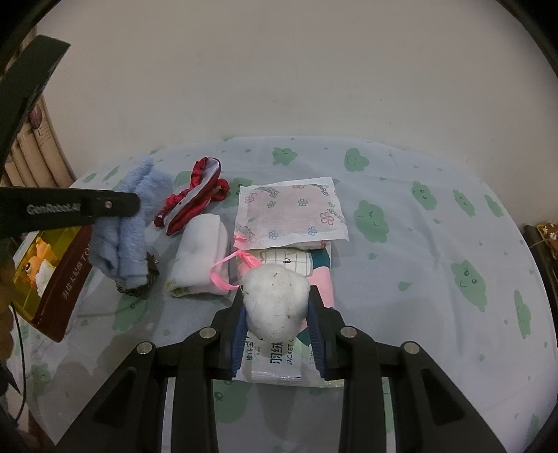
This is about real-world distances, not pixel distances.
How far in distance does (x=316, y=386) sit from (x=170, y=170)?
422mm

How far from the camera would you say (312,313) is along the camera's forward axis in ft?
0.31

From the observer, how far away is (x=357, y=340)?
0.230 feet

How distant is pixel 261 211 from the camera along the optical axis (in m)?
0.20

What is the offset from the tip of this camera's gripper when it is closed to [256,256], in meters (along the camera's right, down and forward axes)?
(-0.020, -0.019, 0.054)

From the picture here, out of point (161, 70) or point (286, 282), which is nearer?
point (286, 282)

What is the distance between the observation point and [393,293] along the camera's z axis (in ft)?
0.58

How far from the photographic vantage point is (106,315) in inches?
6.63

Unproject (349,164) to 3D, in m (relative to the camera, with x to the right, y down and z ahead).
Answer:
(0.121, -0.121, 0.334)

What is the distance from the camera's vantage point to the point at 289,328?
0.10 metres

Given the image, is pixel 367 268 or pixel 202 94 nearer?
pixel 367 268

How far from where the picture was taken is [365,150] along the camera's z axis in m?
0.36

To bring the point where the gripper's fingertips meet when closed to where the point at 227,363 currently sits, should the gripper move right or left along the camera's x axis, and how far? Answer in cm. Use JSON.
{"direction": "left", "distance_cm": 1.8}

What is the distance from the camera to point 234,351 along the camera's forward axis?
0.07 meters

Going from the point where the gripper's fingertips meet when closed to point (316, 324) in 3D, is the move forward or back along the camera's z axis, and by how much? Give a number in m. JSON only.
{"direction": "back", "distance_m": 0.045}

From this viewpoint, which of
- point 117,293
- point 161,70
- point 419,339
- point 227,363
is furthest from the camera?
point 161,70

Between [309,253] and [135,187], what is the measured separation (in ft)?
0.54

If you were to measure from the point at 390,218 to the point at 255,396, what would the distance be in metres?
0.24

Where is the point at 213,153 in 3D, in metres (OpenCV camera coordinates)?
(-0.131, -0.171, 0.401)

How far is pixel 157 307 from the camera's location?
0.18 metres

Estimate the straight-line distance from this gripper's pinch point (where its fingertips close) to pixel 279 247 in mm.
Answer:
71

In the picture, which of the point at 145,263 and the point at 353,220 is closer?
the point at 145,263

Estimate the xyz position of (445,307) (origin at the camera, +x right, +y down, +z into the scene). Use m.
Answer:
(0.163, 0.068, 0.153)

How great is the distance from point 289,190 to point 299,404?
18.6 cm

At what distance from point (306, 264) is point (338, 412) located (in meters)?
0.13

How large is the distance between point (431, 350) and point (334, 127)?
1.306ft

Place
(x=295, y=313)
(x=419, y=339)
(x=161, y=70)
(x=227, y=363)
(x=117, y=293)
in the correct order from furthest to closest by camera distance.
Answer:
(x=161, y=70), (x=117, y=293), (x=419, y=339), (x=295, y=313), (x=227, y=363)
